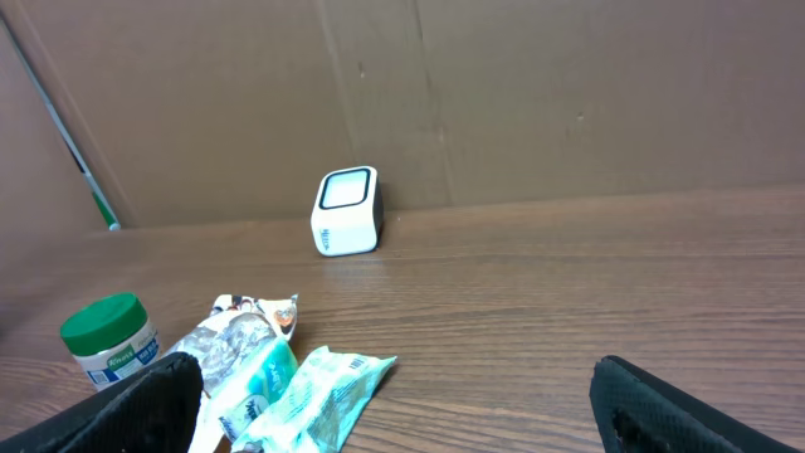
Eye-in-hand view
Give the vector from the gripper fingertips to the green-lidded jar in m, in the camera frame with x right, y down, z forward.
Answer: (-0.261, 0.067, 0.271)
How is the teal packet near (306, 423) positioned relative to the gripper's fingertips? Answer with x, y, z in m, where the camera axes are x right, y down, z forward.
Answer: (-0.063, 0.100, 0.182)
